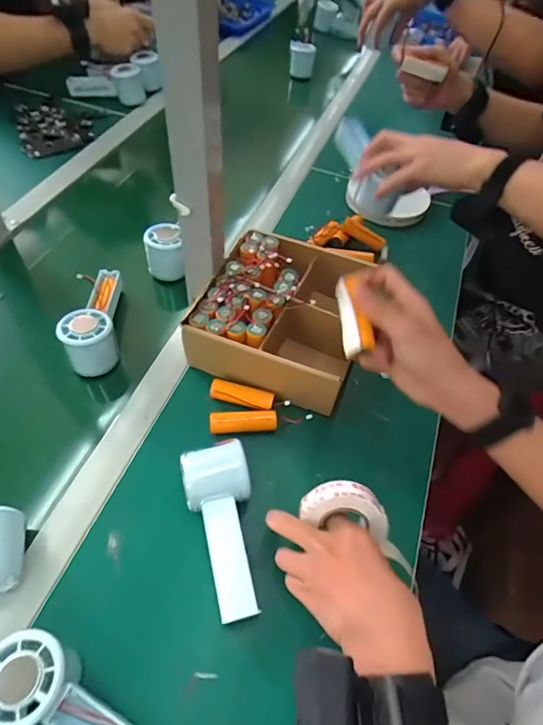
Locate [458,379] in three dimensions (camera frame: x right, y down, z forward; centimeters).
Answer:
(15.2, 1.4, 36.4)

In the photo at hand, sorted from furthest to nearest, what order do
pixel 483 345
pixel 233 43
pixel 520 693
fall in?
pixel 233 43 > pixel 483 345 > pixel 520 693

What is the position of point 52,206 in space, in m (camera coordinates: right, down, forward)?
(-0.627, -0.444, 1.277)

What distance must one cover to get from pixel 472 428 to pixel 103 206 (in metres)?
1.236

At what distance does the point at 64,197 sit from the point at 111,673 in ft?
4.074

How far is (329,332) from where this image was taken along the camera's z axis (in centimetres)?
53.5

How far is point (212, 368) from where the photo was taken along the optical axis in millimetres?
516

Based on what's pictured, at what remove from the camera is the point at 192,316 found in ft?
1.590

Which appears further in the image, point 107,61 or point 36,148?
point 107,61

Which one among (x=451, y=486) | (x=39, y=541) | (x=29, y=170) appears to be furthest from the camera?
(x=451, y=486)

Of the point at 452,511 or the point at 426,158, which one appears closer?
the point at 426,158

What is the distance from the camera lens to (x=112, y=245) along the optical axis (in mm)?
1392

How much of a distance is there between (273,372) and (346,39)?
1292 mm

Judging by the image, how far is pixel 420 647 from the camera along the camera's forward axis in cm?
29.4

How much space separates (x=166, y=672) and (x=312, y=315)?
36.9cm

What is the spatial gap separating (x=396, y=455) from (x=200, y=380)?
23.9 centimetres

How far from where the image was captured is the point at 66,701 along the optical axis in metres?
0.319

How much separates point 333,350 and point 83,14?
2.628 feet

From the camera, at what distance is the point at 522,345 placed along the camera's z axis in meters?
0.714

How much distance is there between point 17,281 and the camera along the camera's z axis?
0.712 meters

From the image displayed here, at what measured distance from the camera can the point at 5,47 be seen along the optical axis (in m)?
0.835

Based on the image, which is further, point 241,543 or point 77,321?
point 77,321

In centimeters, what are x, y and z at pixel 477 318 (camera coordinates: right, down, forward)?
(34.6, -7.5, 75.1)
